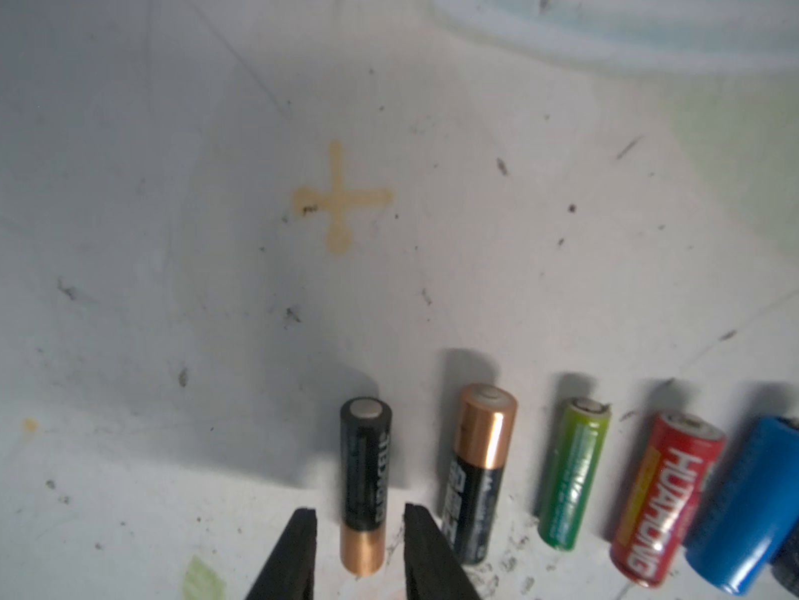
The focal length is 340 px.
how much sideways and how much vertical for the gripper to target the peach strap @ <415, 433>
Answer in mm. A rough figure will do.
Not in view.
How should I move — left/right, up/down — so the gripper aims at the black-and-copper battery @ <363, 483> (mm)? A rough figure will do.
1 to the right and 11 up
